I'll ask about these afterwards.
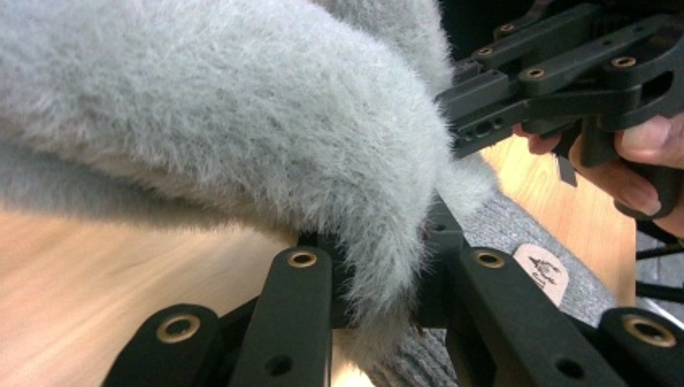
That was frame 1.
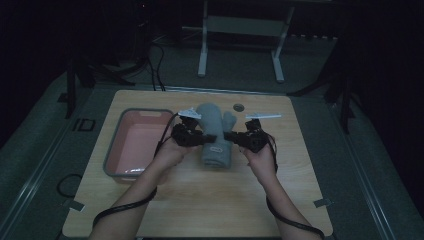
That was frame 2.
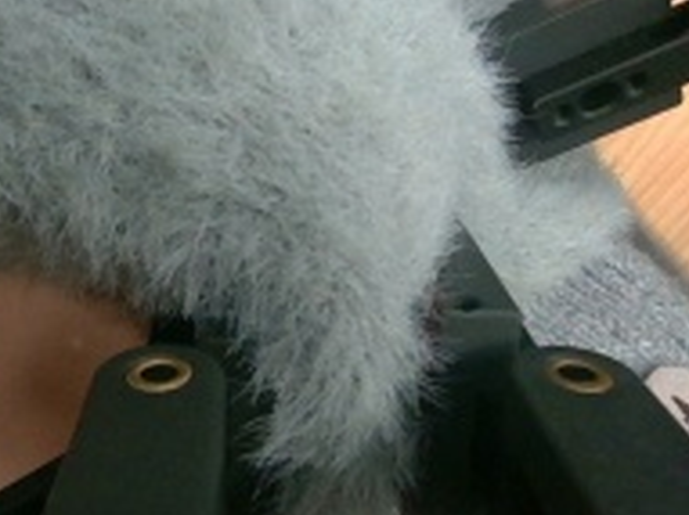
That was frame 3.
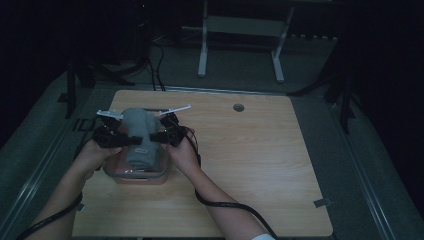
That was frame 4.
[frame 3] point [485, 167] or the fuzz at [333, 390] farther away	point [485, 167]
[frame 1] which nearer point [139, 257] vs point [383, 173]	point [383, 173]
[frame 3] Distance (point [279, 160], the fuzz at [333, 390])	2 centimeters
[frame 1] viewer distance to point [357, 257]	8 centimeters
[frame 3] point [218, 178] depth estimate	7 centimeters
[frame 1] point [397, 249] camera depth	7 centimeters
